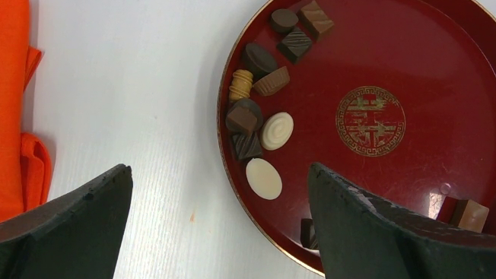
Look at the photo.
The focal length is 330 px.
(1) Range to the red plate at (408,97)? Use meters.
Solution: Approx. 0.326 meters
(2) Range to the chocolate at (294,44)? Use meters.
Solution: Approx. 0.315 meters
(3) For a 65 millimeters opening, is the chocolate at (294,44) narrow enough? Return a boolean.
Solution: True
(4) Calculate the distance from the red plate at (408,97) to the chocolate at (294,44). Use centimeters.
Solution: Approx. 12.7 centimeters
